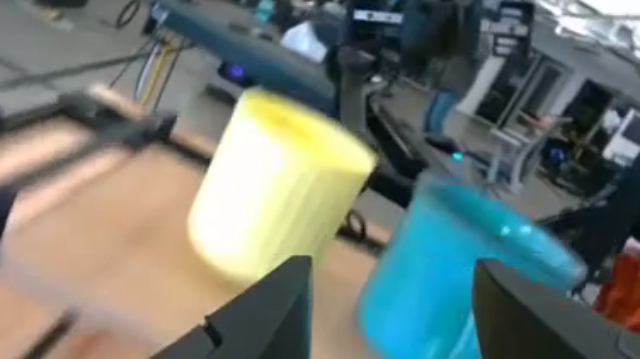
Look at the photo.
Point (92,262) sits 34.4 cm from the camera.
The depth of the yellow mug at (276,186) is 33.3 cm.
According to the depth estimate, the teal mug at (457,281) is 34.2 cm from the camera.
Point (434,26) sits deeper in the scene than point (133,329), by 20.1 cm.
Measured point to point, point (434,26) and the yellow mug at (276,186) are 26.5 cm apart.
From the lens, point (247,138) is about 33.7 cm away.
